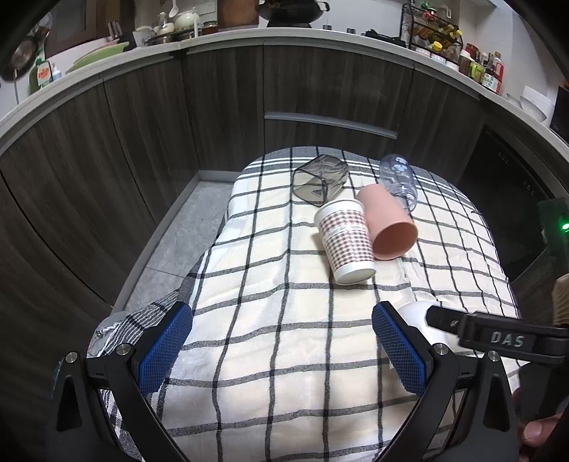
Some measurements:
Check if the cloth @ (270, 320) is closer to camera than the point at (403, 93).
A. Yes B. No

A

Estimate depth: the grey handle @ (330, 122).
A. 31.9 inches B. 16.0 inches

A

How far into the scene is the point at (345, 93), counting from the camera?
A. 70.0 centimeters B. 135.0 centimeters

A

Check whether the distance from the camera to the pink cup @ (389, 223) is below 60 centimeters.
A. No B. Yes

B

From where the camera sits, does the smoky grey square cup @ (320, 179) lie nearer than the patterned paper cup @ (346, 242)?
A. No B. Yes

A

